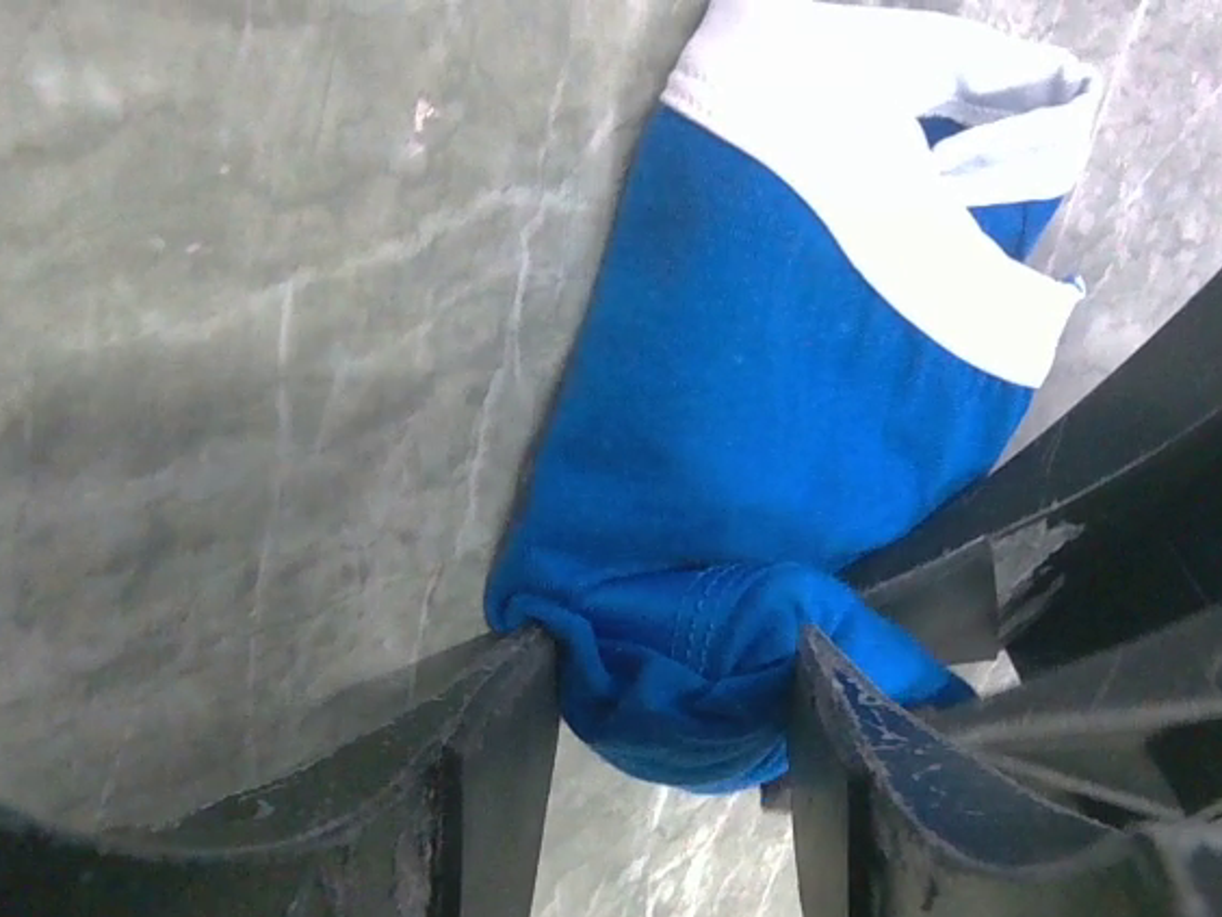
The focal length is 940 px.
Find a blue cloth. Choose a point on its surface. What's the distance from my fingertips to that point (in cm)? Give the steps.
Where the fingertips would meet: at (667, 636), depth ≈ 14.9 cm
Blue cloth: at (768, 423), depth ≈ 15.2 cm
Ahead = object depth − fingertip depth = 15.2 − 14.9 = 0.3 cm
Right of the fingertips ≈ 1.6 cm
Down from the fingertips ≈ -3.4 cm
Distance = √(ahead² + right² + down²) = √(0.3² + 1.6² + (-3.4)²) = 3.8 cm
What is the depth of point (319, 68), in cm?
10.4
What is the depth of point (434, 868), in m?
0.082
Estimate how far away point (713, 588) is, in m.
0.144
